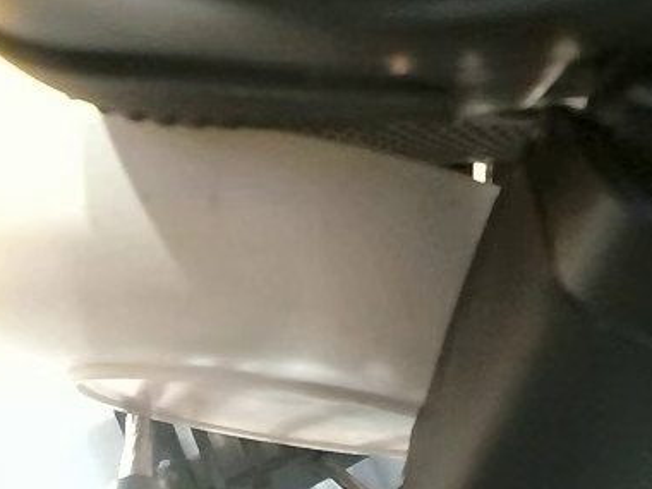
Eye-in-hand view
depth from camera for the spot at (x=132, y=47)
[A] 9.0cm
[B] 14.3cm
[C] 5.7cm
[C] 5.7cm
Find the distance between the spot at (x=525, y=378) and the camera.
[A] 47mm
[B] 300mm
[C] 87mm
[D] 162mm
[A] 47mm
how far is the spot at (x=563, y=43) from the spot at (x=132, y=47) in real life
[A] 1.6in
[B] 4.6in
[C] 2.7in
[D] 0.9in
[A] 1.6in
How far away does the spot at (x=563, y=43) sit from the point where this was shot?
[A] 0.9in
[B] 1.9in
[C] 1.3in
[B] 1.9in
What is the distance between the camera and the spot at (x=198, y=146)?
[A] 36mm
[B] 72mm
[B] 72mm
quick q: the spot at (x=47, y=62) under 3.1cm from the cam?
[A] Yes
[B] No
[B] No
